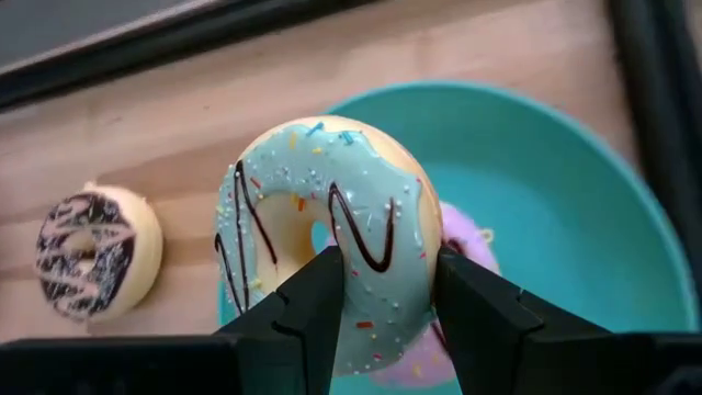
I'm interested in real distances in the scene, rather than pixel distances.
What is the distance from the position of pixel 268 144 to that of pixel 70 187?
0.238 meters

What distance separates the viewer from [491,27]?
18.2 centimetres

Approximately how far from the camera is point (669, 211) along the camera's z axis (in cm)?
14.7

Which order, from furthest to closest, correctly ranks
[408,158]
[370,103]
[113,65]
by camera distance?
[113,65], [370,103], [408,158]

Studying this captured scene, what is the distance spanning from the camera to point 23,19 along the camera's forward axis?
30.4 cm

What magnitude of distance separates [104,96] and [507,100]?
0.277 meters

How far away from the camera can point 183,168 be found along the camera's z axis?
0.232 m

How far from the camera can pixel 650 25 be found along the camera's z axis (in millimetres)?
148

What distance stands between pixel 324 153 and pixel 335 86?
11.6cm

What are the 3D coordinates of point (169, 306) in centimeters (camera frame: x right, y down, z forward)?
(-11.7, 6.7, 22.1)

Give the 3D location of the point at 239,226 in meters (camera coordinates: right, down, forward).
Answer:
(-0.039, 0.009, 0.117)

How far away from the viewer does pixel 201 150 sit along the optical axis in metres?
0.229

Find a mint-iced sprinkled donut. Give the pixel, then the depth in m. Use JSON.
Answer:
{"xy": [329, 225], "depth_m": 0.104}

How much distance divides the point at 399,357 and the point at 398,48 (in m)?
0.159

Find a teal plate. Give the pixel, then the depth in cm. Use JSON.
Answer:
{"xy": [570, 218], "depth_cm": 15.6}

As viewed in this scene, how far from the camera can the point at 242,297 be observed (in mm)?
120

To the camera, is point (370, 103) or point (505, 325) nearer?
point (505, 325)

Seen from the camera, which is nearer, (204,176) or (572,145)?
(572,145)

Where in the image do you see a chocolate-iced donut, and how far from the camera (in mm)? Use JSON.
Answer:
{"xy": [93, 258], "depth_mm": 213}

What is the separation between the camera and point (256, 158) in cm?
11.1
